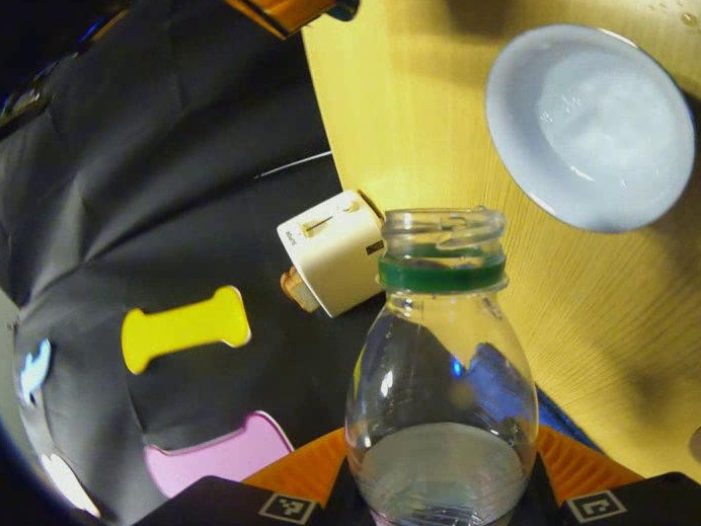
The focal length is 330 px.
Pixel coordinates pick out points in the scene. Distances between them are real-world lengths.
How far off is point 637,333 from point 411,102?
25.7 cm

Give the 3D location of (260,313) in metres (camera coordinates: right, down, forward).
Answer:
(-0.178, 0.107, 0.611)

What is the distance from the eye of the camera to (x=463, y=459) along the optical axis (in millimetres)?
71

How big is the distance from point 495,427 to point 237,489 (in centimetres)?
8.2

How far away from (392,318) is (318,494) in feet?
0.222

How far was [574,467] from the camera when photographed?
66 millimetres

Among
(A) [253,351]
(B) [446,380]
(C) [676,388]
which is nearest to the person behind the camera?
(B) [446,380]

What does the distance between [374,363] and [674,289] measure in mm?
150

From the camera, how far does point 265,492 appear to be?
0.238ft

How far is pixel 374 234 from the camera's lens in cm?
50.4

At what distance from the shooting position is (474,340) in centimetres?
8.1

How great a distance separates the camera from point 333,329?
0.576m

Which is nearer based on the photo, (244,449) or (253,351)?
(244,449)

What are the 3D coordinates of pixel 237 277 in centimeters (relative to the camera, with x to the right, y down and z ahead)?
(-25.7, 3.3, 70.1)

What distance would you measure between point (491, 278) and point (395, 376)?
4.2 cm

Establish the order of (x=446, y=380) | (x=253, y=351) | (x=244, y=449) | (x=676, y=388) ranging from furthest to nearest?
(x=253, y=351) > (x=244, y=449) > (x=676, y=388) > (x=446, y=380)

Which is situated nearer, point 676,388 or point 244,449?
point 676,388

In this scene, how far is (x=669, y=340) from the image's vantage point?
111 millimetres

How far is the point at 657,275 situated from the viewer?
0.351 ft

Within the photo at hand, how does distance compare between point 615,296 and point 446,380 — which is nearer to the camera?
point 446,380

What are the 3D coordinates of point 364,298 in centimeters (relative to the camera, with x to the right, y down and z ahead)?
(2.5, 7.6, 61.2)

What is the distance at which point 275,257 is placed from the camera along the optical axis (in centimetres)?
71.0

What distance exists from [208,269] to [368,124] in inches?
22.45
